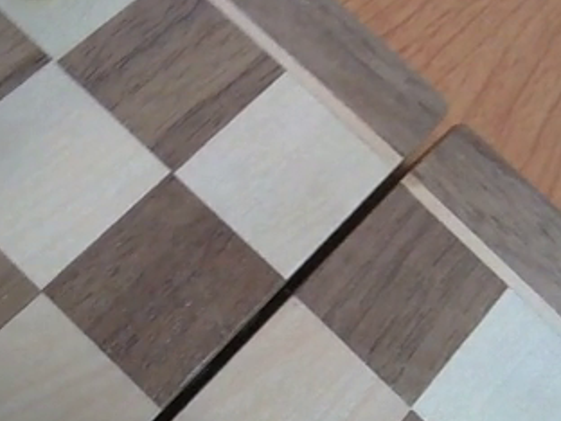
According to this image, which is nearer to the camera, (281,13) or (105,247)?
(105,247)

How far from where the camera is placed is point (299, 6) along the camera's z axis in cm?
14.3

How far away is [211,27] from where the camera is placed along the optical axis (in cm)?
13.7

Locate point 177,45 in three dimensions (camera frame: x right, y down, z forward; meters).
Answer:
(-0.019, -0.030, 0.133)

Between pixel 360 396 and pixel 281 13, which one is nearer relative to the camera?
pixel 360 396

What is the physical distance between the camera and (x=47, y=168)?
0.12 meters

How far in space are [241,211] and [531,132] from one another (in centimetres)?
8.9

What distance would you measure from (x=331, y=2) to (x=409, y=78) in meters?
0.02

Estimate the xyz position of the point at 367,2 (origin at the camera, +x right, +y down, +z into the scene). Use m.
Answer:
(0.021, -0.050, 0.180)

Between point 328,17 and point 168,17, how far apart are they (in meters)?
0.03

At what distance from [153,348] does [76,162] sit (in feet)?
0.12

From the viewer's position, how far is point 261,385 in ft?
0.38

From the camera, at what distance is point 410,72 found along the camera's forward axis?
144 millimetres

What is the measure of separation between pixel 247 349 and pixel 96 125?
47 mm

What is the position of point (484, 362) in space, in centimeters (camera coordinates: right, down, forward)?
(3.6, 2.7, 12.6)

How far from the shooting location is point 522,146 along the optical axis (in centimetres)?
17.7

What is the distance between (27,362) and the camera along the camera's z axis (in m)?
0.11

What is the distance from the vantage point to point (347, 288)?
12.5 centimetres

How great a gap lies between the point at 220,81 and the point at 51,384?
6.2 centimetres

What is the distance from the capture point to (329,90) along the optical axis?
13.8cm
